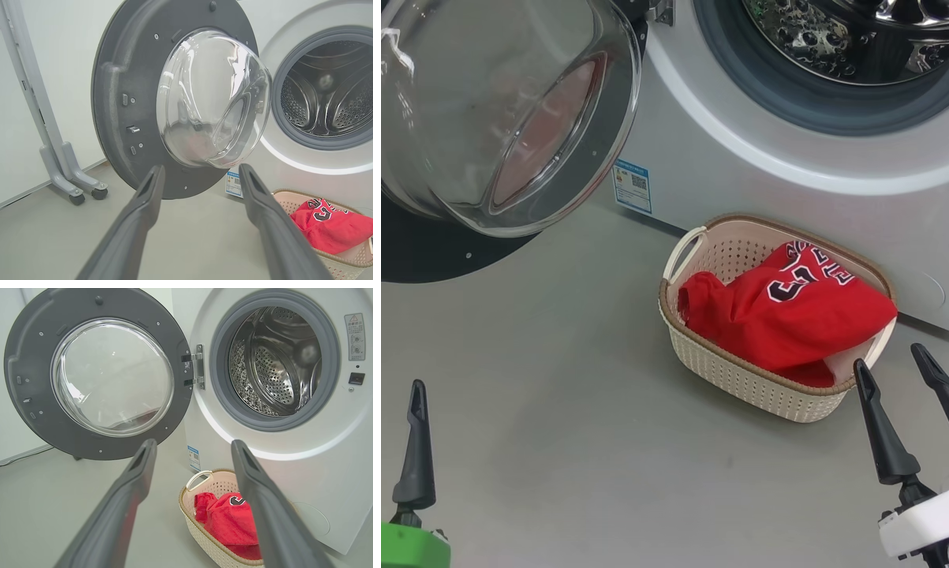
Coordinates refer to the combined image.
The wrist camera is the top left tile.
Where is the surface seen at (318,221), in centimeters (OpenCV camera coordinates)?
(29.1, 18.0, 38.6)

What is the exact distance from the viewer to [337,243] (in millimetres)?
353

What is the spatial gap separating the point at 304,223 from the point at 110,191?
62.6 cm

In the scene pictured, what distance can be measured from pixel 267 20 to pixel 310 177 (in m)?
0.486

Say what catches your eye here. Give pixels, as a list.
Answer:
- grey wheeled stand [65, 171]

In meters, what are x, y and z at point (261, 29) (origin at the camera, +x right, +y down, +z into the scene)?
(0.209, -0.309, 0.524)

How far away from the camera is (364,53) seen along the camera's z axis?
1.439 ft

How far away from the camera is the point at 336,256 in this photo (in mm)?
360

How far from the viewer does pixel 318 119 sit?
0.571 metres

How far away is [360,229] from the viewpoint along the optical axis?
34.4cm

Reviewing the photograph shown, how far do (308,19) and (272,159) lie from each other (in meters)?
0.407

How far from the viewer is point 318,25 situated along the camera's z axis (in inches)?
18.13

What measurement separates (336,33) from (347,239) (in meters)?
0.487

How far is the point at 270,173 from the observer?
63.6 centimetres

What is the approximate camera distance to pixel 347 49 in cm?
45.6
